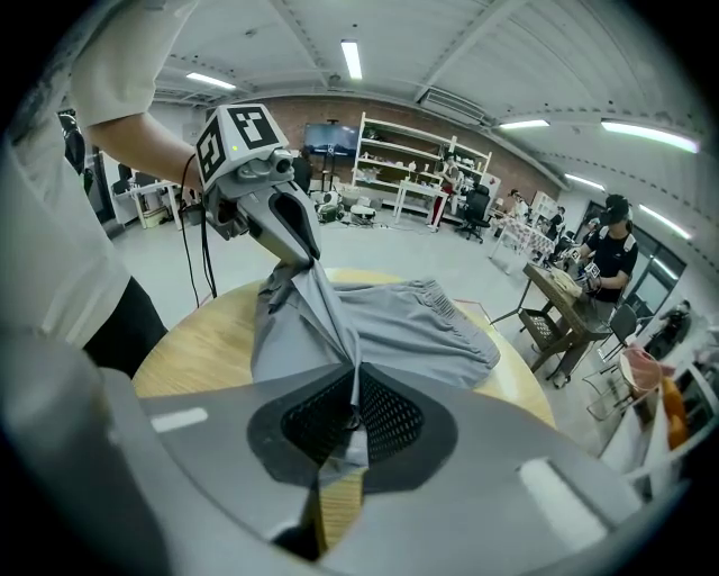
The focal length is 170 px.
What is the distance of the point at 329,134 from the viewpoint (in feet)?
10.013

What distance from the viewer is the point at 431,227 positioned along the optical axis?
3088 mm

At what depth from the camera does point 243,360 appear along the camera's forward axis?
157 mm

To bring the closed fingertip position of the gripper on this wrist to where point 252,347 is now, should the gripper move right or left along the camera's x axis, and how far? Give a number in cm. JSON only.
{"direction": "left", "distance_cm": 11.7}

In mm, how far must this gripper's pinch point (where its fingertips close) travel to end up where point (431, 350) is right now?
143

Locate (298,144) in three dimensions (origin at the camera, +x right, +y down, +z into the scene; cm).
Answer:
(-150.0, -337.1, 338.5)

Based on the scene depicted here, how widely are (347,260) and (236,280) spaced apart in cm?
107.6

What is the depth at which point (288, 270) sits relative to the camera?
185 mm

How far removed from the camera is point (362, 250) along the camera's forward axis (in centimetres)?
199.8

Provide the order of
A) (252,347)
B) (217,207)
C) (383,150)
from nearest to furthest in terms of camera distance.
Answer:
(217,207) → (252,347) → (383,150)

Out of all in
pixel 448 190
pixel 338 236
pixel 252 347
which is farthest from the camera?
pixel 448 190

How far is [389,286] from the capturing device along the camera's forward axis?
280mm

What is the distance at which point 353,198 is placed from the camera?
300.6 centimetres

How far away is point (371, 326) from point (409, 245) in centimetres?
229.2

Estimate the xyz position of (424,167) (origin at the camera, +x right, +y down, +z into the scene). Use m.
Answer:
(1.531, -2.684, 3.408)

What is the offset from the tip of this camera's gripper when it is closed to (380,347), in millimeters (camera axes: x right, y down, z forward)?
(33, 28, 94)

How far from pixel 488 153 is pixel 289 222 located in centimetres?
544.8

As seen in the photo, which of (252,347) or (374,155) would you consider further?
(374,155)

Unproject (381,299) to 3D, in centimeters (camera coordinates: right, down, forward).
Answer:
(3.5, 2.9, 26.2)

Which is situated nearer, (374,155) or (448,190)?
(448,190)

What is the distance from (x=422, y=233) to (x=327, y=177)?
2.715 metres

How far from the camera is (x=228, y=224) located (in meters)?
0.162

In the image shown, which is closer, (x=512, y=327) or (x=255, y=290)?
(x=255, y=290)

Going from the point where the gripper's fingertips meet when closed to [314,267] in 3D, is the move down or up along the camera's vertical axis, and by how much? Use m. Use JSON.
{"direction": "up", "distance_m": 0.068}

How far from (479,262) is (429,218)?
5.150 feet

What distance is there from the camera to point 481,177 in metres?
3.123

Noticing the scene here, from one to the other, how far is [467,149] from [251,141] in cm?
461.5
